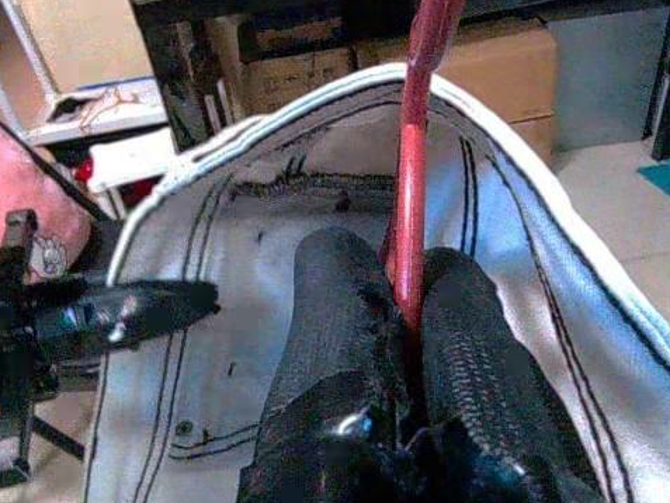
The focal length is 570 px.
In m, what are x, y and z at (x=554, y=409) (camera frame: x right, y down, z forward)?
(0.028, 0.020, 0.073)

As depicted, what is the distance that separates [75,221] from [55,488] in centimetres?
48.2

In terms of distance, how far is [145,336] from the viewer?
0.788 feet

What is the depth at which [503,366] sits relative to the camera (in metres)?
0.067

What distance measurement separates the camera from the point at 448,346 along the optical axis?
0.221 feet

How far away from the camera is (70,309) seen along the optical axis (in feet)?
0.807

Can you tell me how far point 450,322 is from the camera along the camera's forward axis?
0.072 meters

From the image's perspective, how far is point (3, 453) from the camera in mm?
219

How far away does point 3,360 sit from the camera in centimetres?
24.8

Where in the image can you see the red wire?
[415,162]

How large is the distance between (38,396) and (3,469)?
0.041 m

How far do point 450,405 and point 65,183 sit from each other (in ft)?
3.414

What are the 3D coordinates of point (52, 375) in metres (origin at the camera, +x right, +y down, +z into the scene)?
(-0.123, 0.054, 0.255)

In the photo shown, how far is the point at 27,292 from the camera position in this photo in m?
0.252
